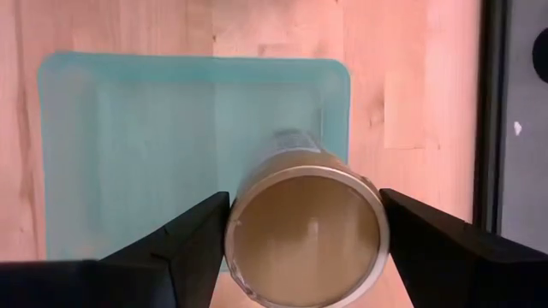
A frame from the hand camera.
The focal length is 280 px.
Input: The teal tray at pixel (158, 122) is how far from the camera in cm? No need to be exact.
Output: About 29 centimetres
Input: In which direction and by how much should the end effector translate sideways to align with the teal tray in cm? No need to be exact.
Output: Left: 13 centimetres
